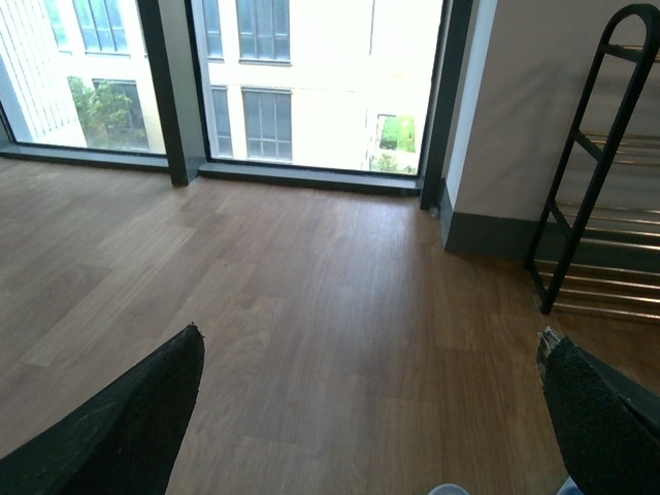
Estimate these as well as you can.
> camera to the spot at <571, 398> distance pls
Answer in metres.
0.084 m.
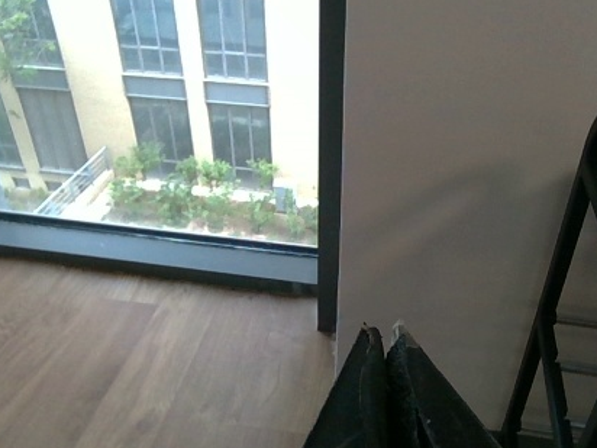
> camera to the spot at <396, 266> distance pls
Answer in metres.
0.554 m.
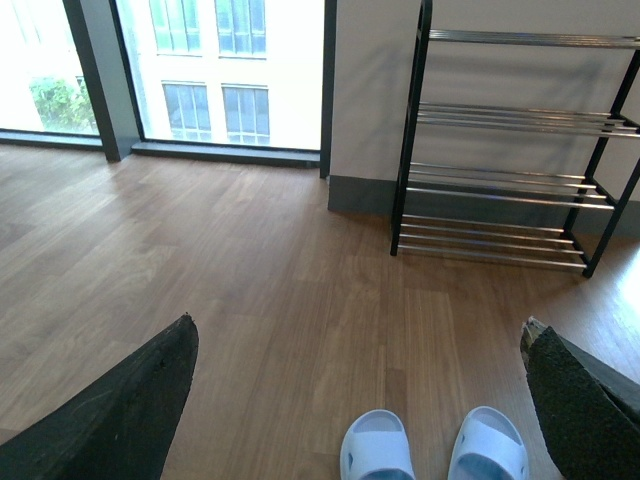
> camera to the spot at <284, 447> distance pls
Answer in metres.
0.612 m.
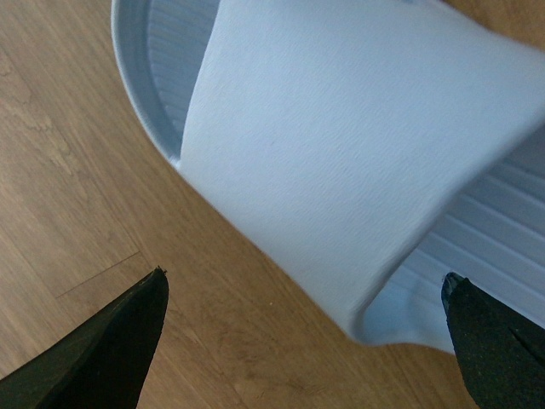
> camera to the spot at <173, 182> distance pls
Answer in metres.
0.169 m.
